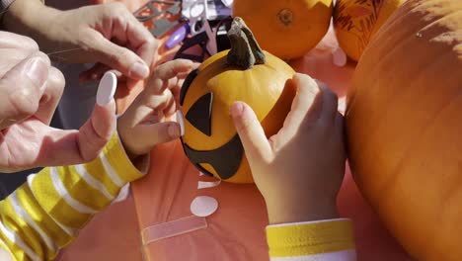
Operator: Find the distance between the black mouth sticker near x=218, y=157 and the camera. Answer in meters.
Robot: about 0.491 meters
